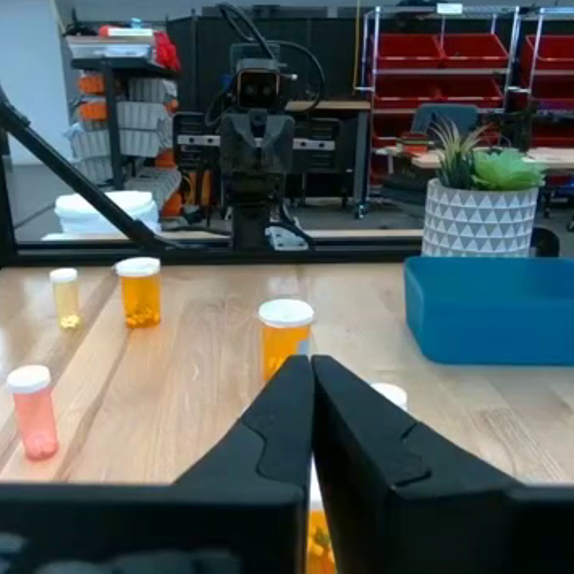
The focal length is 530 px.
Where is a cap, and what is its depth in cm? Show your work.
Position in the image: (29, 379)
Edges: (7, 379), (50, 379)
Apparent size = 50 - 7 = 43 px
Actual size ≈ 2.7 cm
Depth = focal length * actual size / apparent size = 530 * 2.7 / 43 = 33.3 cm
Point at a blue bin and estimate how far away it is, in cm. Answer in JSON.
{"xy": [510, 312], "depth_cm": 45.0}
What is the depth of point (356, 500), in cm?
7.1
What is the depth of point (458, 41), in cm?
365.9
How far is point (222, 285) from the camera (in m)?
0.681
